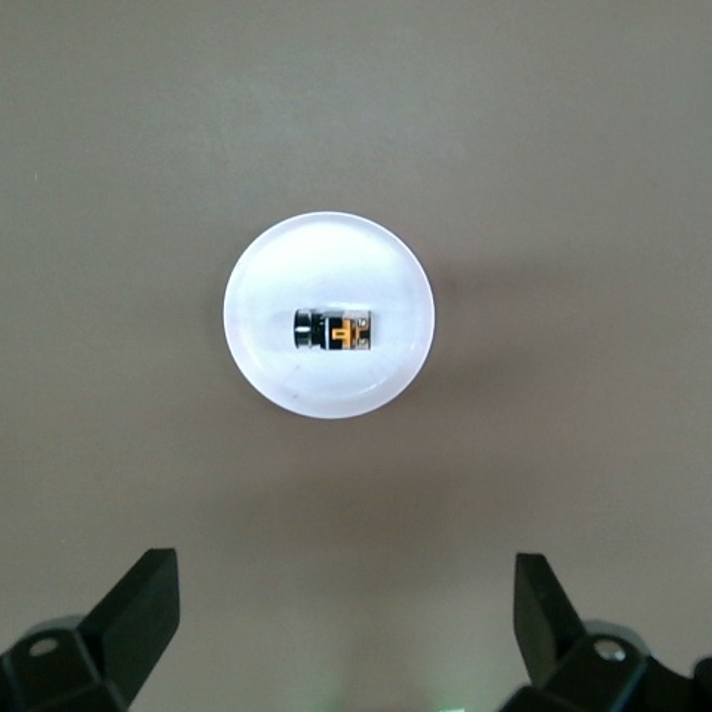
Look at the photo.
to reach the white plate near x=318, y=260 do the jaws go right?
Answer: nope
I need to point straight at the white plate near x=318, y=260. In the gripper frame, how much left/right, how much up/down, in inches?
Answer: left: 1.9 inches, up: 4.2 inches
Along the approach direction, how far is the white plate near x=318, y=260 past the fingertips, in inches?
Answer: 14.0 inches
